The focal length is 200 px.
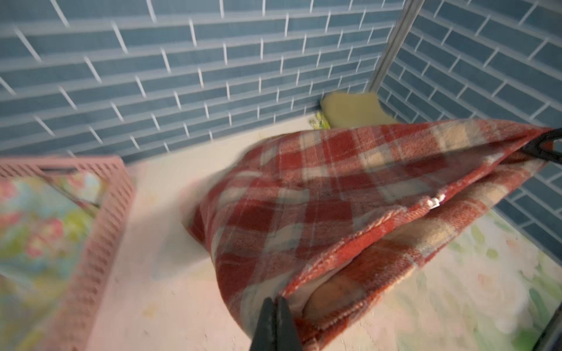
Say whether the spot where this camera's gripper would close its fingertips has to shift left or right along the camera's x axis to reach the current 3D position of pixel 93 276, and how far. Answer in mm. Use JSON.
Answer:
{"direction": "left", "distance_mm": 299}

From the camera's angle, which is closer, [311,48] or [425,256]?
[425,256]

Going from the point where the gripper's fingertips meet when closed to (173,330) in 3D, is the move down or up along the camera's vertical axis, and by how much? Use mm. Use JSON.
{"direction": "down", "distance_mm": 179}

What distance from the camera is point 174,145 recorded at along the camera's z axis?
1.724 feet

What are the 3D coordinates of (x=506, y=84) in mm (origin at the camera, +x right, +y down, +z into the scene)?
(555, -235, 473)

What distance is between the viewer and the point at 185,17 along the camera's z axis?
359mm

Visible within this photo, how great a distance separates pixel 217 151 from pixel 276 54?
291 mm

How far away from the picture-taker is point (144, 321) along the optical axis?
13.59 inches

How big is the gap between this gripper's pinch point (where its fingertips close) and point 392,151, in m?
0.191

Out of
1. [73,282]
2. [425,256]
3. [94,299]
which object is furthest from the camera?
[94,299]

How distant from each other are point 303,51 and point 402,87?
15.69 inches

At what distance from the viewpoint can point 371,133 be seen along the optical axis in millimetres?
233

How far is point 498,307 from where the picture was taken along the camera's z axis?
41.8 cm

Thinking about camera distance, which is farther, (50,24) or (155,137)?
(155,137)

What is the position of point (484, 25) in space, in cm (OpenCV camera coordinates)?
(50.3, -36.9, 47.5)

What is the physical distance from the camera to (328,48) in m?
0.563

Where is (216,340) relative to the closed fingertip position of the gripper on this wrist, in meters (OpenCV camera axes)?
(-0.099, 0.193, 0.246)

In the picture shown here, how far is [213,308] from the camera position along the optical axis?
366mm

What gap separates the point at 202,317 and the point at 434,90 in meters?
0.840

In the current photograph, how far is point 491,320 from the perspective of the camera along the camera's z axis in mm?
403

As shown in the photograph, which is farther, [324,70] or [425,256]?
[324,70]

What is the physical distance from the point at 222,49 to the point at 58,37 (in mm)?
258

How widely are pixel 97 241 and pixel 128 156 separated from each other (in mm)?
222

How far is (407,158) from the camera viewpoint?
0.197m

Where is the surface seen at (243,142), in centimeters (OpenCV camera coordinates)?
(-9.9, -13.8, 62.6)

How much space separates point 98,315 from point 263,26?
613 millimetres

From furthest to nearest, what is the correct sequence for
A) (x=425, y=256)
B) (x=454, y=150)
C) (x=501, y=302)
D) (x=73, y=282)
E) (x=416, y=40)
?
(x=416, y=40) → (x=501, y=302) → (x=73, y=282) → (x=454, y=150) → (x=425, y=256)
